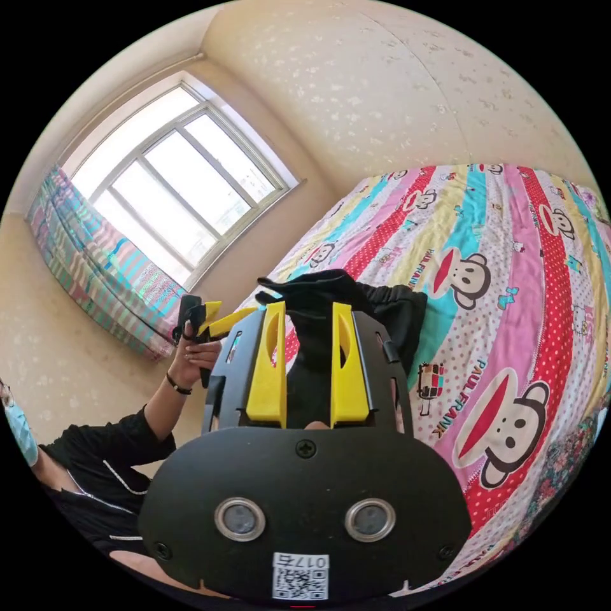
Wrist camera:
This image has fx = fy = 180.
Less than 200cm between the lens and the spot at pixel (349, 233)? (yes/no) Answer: Yes.
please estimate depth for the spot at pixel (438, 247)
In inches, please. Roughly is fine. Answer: Around 16in.
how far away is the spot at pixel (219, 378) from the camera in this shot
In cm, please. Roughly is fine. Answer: Around 7cm.
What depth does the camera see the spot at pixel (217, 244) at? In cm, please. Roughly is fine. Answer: Around 128cm.
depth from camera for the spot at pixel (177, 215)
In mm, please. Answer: Around 1075mm.
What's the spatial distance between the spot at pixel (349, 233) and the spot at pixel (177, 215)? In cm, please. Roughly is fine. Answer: Around 132cm.
